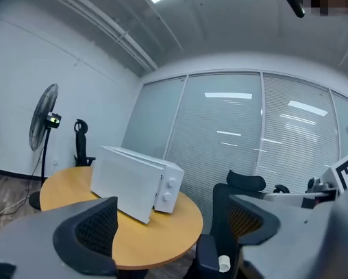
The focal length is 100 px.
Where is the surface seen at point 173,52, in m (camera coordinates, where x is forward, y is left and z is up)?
(2.020, 0.009, 2.018)

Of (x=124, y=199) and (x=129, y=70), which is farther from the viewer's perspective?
(x=129, y=70)

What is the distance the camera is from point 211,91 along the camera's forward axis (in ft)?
4.360

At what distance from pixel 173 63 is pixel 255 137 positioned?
204.7 centimetres

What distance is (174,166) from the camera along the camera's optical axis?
54.6 centimetres

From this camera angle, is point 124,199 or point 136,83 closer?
point 124,199

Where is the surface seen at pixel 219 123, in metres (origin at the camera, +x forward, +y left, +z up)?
(1.165, -0.547, 0.200)

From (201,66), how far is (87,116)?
7.040 ft

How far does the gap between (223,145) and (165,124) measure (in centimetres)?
88.9

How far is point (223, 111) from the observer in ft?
3.871

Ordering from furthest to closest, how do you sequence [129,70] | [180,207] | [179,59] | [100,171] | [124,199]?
[129,70] → [179,59] → [180,207] → [100,171] → [124,199]

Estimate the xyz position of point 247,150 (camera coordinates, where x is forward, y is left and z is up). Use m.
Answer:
(0.946, -0.772, -0.106)

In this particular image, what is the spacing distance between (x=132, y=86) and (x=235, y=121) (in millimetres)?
2269

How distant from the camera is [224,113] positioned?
3.839 ft

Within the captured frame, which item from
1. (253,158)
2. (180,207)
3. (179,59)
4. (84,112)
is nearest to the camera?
(180,207)

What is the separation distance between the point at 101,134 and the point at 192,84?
1851 millimetres

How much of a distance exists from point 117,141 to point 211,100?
1.904 m

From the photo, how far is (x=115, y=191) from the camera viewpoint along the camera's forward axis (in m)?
0.392

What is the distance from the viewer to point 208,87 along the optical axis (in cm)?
136.3

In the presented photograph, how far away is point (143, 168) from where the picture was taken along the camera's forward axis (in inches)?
15.19

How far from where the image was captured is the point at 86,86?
1421mm

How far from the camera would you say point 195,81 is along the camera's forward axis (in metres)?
1.506

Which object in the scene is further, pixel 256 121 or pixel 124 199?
pixel 256 121
